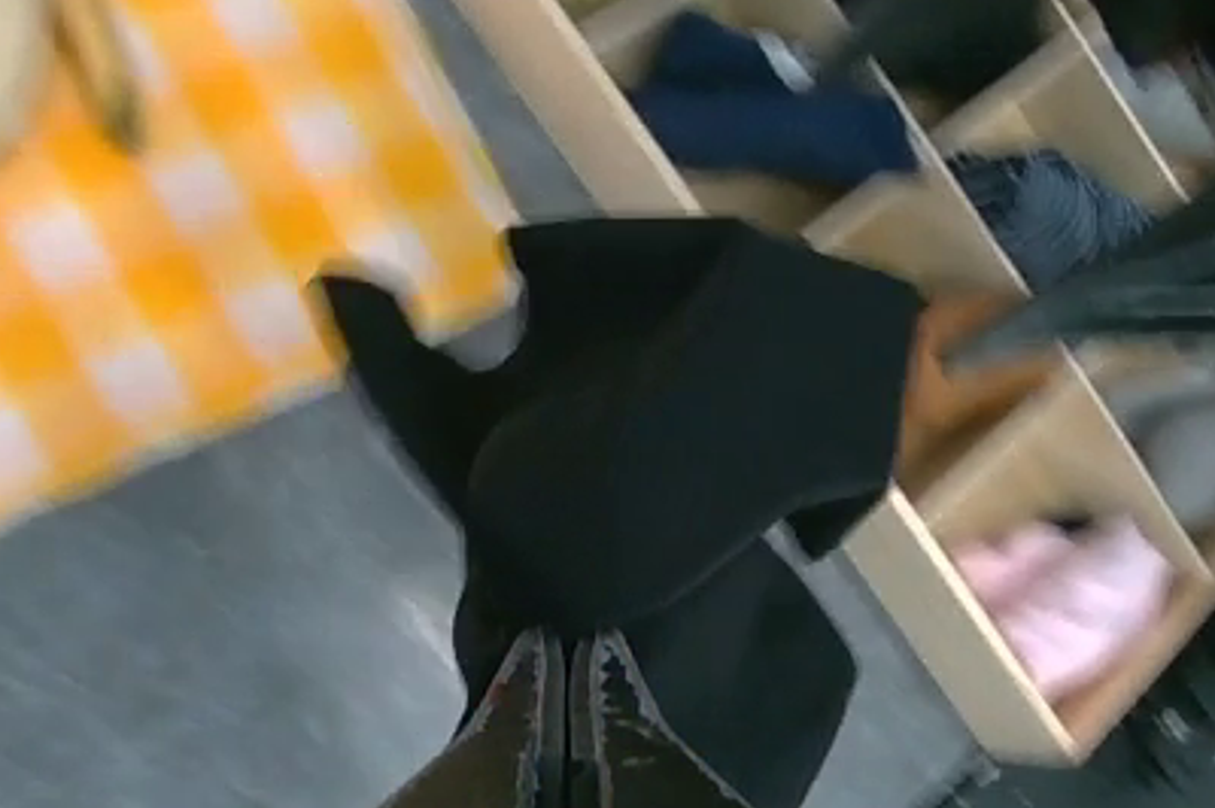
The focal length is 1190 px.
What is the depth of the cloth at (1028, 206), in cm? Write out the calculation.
Real size ≈ 4.9 cm
Edge pixels: (990, 232), (1084, 169)
Size in the image = √((1084 − 990)² + (232 − 169)²) = 113 px
Depth = focal length × real size / size in the image = 1190 × 4.9 / 113 = 51.6 cm
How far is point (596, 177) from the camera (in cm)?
46.6
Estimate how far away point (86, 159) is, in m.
0.400
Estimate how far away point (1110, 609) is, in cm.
48.6
